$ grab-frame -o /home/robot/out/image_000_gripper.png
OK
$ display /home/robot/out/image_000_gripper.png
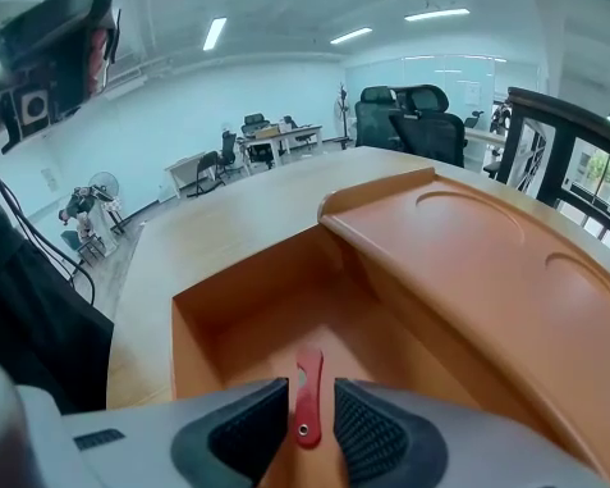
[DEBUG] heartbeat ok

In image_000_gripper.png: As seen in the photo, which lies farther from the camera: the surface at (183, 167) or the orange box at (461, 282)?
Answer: The surface at (183, 167).
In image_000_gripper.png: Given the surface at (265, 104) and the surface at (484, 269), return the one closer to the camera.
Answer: The surface at (484, 269).
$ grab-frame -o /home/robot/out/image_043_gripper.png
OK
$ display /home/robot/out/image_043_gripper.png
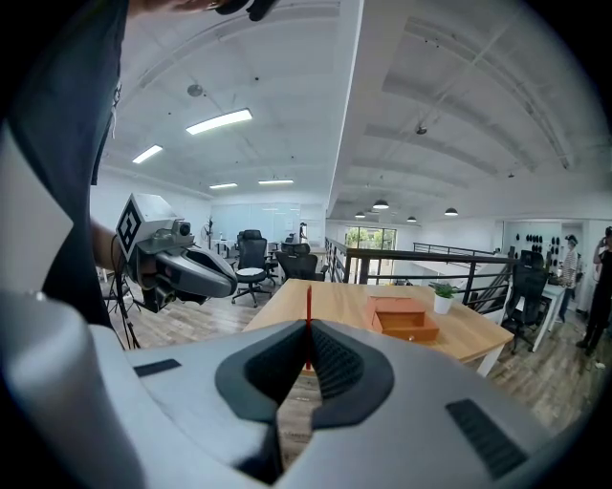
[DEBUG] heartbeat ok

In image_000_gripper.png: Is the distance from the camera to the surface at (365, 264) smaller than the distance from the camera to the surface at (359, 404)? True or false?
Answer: False.
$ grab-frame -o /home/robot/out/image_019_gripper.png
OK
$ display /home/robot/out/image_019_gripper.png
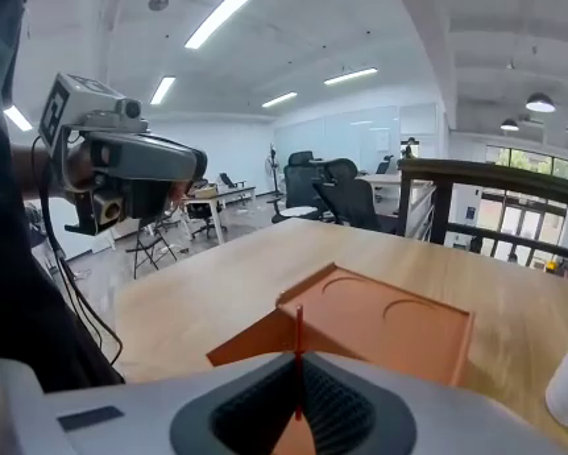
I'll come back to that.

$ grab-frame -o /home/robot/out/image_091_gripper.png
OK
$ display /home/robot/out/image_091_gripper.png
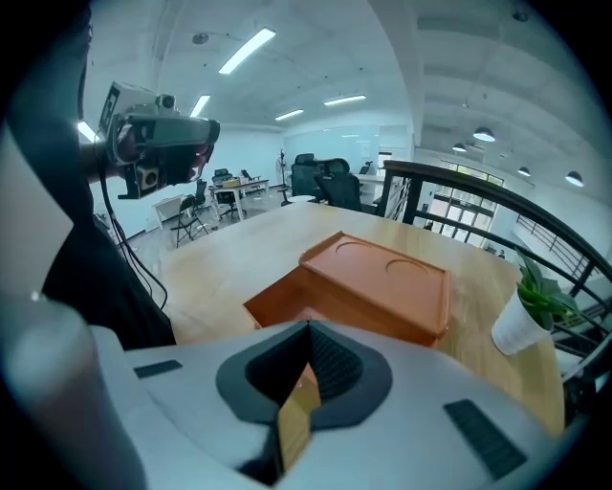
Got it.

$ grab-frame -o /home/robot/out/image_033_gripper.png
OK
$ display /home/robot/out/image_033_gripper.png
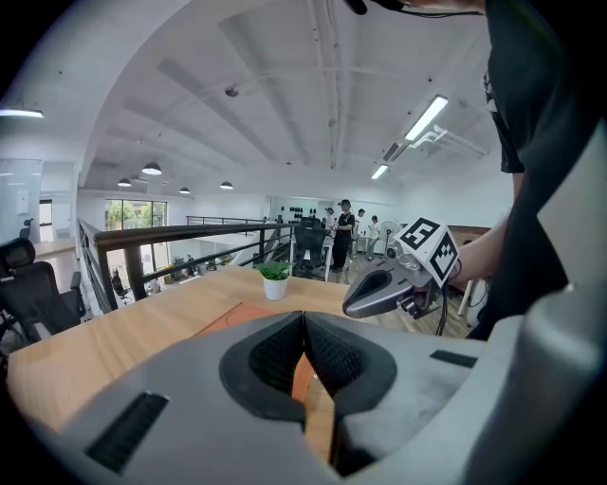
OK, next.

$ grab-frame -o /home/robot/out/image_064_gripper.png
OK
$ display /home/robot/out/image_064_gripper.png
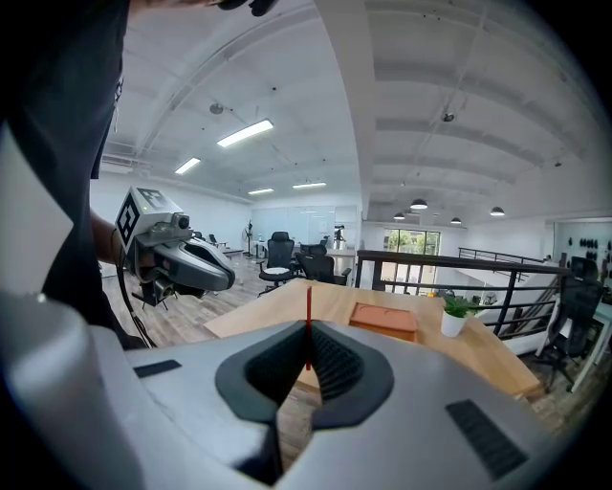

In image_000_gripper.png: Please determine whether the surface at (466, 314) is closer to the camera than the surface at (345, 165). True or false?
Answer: True.
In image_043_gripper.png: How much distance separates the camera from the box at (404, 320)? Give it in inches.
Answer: Approx. 21.2 in.
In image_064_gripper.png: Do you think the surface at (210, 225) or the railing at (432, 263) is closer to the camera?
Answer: The railing at (432, 263).
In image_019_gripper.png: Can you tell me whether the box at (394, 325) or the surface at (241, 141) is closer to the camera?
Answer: The box at (394, 325).
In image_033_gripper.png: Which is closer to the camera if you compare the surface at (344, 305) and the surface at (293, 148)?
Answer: The surface at (344, 305).
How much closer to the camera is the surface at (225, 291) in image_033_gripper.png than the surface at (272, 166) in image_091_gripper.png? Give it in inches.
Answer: 192.5 in.
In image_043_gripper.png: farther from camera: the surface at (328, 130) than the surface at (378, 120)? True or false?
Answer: True.
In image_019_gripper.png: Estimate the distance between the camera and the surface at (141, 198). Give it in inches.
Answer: Approx. 7.6 in.
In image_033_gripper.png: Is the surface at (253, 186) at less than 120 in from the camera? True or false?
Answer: False.
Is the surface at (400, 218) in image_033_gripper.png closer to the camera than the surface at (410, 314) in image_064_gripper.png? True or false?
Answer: False.
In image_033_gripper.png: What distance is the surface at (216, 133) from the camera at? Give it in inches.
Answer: Approx. 130.9 in.
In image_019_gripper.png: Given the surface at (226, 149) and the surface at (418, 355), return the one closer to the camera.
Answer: The surface at (418, 355).
